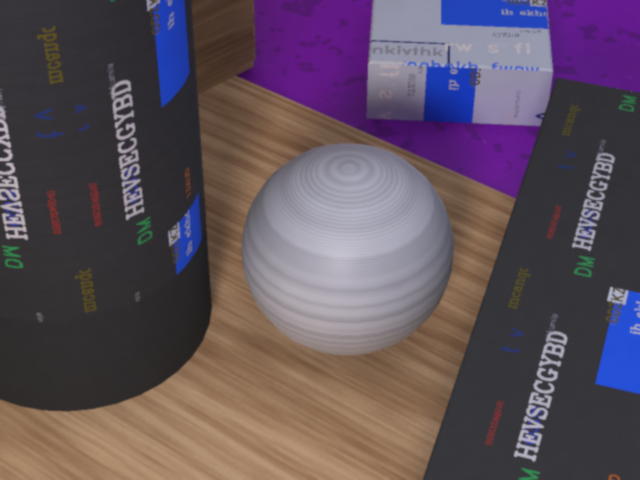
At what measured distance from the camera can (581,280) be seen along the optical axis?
1.345 feet

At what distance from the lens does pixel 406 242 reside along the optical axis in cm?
42.1

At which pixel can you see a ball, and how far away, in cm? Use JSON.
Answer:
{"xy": [347, 249], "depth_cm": 41.7}

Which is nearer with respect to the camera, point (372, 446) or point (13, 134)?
point (13, 134)

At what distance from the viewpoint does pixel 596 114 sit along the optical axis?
0.468m

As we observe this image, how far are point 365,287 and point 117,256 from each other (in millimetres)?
73

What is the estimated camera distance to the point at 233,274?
1.607 feet

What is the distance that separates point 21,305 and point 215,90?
179mm

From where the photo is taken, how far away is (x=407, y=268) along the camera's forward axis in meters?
0.422

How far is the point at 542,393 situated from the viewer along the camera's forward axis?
14.89 inches

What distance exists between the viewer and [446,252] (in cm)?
43.6

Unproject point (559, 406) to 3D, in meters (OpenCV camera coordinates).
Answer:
(0.063, 0.044, 0.375)

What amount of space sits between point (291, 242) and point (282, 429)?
0.060 meters

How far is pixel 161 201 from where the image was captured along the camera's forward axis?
0.408 metres

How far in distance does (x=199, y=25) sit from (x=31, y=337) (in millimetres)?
171

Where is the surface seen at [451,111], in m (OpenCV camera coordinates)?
(0.051, -0.050, 0.552)

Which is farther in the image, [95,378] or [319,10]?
[319,10]

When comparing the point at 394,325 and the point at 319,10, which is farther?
the point at 319,10
